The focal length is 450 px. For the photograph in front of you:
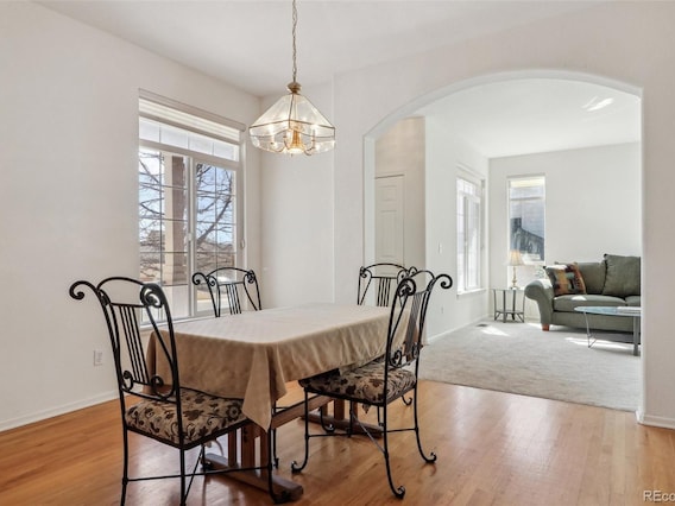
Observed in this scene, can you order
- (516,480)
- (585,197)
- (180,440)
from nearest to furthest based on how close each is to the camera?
1. (180,440)
2. (516,480)
3. (585,197)

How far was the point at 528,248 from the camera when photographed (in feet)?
25.8

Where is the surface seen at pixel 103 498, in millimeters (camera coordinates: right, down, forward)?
(-1096, 1151, 2097)

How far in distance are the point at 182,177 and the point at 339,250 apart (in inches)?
65.7

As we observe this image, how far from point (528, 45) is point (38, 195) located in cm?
379

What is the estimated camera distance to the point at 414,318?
8.01ft

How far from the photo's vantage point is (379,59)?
412cm

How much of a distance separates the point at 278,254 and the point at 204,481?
3026 millimetres

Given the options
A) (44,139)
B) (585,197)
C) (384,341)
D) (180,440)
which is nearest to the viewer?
(180,440)

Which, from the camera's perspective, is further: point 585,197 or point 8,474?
point 585,197

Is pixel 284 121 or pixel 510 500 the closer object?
pixel 510 500

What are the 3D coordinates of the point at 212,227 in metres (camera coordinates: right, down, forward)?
(-1.30, -0.26, 4.62)

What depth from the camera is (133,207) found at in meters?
3.77

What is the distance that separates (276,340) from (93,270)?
2243 mm

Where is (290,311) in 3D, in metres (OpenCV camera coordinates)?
(-0.30, 0.37, 2.84)

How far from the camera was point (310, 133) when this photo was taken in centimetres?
272

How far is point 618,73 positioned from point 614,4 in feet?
1.61

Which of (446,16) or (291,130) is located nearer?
(291,130)

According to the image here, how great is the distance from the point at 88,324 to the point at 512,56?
392 cm

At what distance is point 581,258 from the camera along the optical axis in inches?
290

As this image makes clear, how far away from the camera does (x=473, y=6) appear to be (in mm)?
3210

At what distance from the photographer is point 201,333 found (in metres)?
2.10

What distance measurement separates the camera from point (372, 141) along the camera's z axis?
14.4 feet
